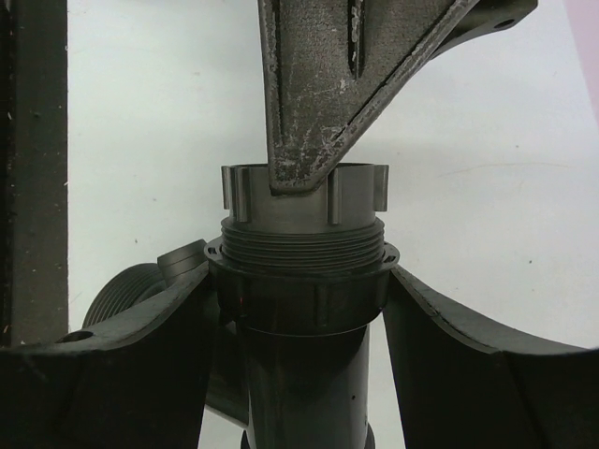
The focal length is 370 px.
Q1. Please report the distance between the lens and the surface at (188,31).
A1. 32.3 centimetres

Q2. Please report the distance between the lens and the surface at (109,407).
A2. 6.3 centimetres

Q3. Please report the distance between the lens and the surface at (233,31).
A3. 34.1 centimetres

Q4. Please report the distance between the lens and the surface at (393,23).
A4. 9.3 centimetres

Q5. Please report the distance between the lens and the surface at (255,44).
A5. 34.8 centimetres

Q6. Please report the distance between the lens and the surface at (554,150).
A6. 51.1 centimetres

